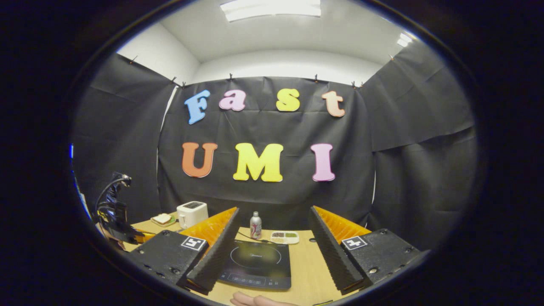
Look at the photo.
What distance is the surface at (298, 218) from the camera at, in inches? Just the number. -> 35.3
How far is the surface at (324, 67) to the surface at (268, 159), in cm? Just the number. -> 166.4
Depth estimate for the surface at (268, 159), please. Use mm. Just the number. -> 1010
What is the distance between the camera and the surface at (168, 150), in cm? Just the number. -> 90.8
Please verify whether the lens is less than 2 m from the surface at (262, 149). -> yep
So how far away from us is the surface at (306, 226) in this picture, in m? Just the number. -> 0.881
